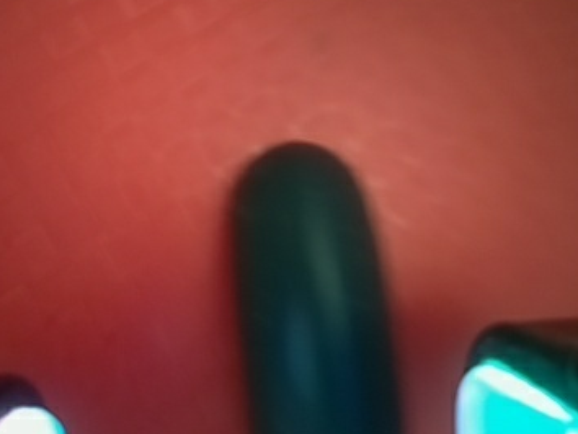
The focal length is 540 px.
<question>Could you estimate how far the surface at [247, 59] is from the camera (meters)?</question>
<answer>0.10 meters</answer>
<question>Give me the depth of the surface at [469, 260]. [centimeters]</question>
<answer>10 centimeters</answer>
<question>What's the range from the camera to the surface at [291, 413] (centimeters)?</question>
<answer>9 centimeters</answer>
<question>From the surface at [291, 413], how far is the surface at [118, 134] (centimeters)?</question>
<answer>6 centimeters</answer>
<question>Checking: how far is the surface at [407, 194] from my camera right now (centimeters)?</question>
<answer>10 centimeters</answer>
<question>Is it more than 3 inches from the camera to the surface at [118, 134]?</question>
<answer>yes</answer>
